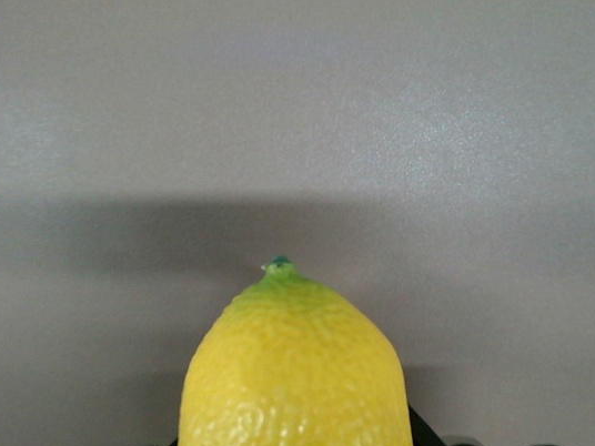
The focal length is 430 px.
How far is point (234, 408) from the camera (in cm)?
10.1
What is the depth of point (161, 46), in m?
0.159
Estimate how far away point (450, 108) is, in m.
0.163
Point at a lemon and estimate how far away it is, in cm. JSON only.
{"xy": [294, 425], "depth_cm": 9.7}
